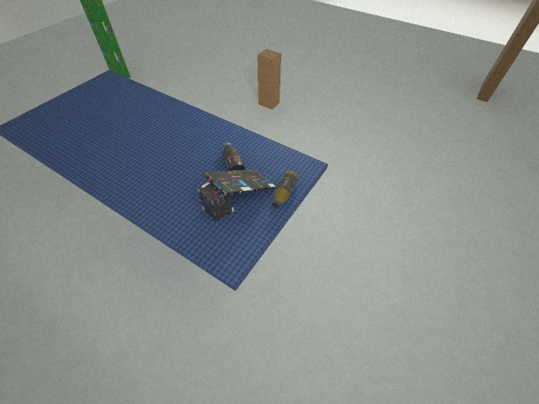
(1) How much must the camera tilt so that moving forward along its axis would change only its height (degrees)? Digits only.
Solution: 38
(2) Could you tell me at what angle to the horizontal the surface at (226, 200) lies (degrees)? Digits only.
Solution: 90
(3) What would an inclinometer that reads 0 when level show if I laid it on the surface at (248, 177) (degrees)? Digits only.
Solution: 32
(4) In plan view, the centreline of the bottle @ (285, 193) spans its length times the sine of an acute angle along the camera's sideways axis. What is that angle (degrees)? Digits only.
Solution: 23
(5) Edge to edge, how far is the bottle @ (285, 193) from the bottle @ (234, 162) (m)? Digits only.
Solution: 0.152
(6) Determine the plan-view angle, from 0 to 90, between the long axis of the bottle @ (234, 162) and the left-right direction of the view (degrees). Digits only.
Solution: 71
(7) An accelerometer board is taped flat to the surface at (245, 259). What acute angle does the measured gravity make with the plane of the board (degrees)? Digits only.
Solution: 90
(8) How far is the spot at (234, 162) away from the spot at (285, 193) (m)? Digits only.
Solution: 0.234
